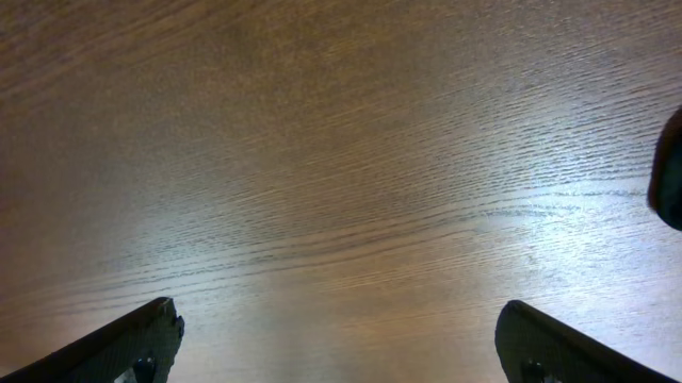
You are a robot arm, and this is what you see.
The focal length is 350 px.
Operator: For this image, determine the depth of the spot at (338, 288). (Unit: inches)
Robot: The spot at (338, 288) sits about 10.6 inches away.
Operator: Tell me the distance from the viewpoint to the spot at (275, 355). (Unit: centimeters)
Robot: About 32.1 centimeters.
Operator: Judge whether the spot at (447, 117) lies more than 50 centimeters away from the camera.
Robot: No
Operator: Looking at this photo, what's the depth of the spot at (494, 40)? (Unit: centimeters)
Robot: About 17.2 centimeters from the camera.
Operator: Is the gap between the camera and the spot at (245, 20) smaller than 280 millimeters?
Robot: Yes
